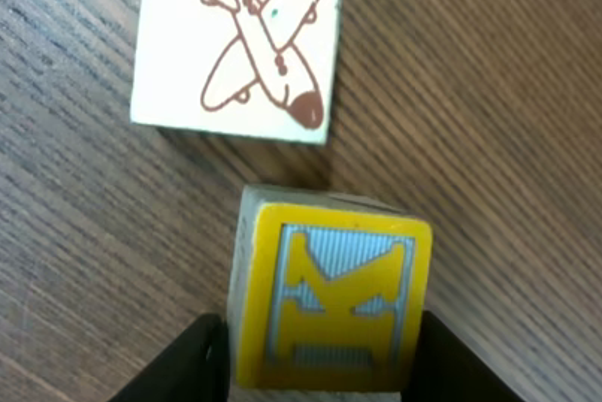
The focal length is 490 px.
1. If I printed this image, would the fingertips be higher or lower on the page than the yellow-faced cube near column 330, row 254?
The fingertips are lower in the image.
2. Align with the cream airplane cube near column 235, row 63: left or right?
The cream airplane cube near column 235, row 63? left.
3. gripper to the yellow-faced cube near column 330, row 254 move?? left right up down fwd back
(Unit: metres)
To get to the yellow-faced cube near column 330, row 254: 0.003 m right, 0.026 m up and 0.007 m back.
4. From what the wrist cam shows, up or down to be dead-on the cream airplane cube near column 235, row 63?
It's up.
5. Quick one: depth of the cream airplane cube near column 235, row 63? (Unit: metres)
I'd estimate 0.072 m.
